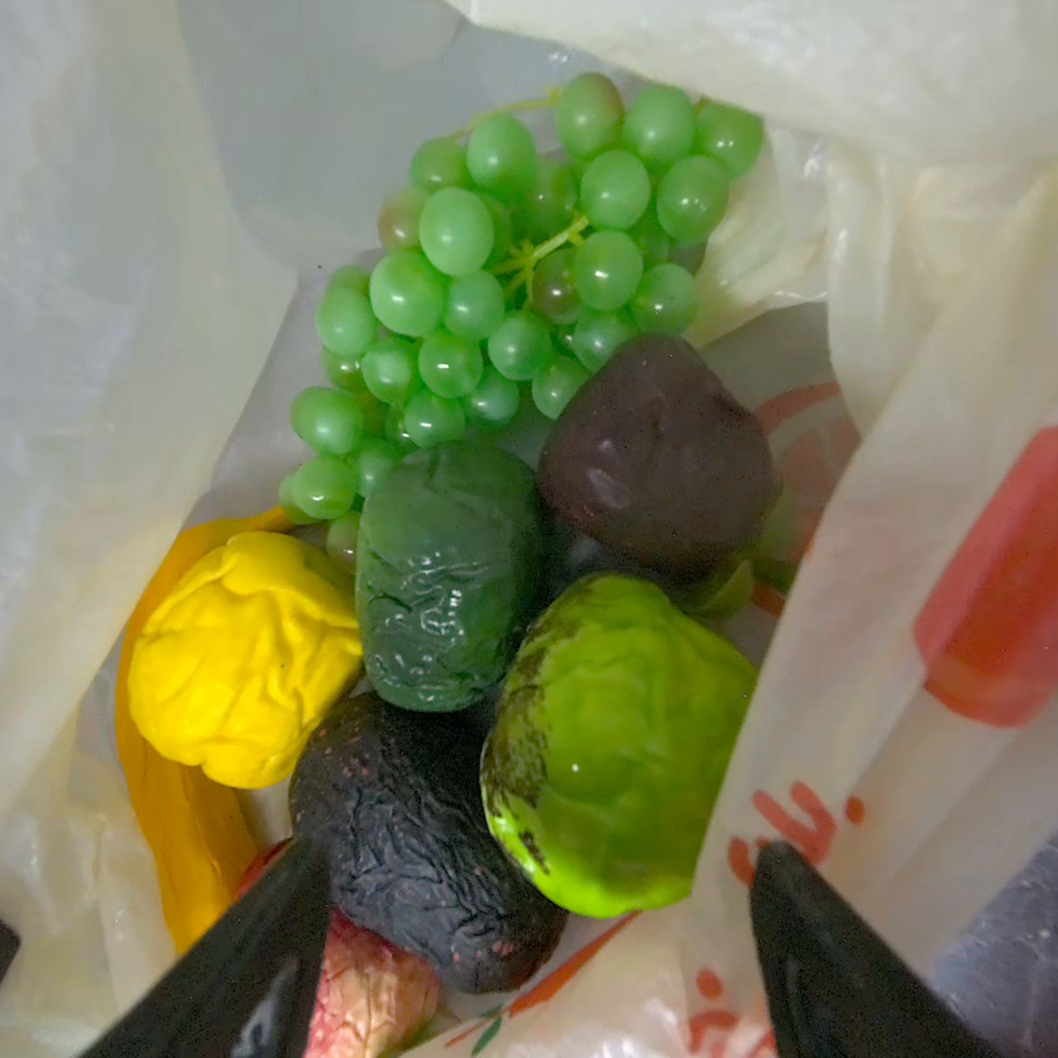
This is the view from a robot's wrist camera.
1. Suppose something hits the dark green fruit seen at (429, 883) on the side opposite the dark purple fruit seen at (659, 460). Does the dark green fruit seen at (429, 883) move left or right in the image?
right
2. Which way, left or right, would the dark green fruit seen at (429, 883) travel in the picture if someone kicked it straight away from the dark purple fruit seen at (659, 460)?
left
